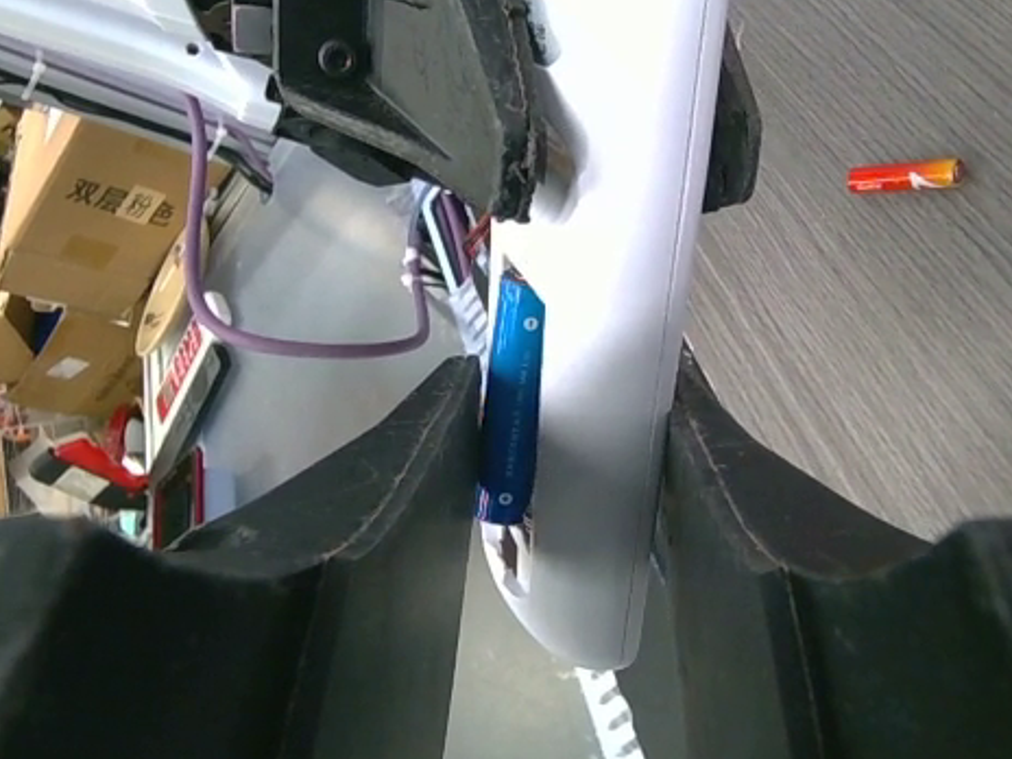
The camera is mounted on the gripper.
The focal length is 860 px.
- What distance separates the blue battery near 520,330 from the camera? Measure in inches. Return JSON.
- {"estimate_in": 5.1}
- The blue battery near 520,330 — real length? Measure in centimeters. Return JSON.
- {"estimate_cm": 4.0}
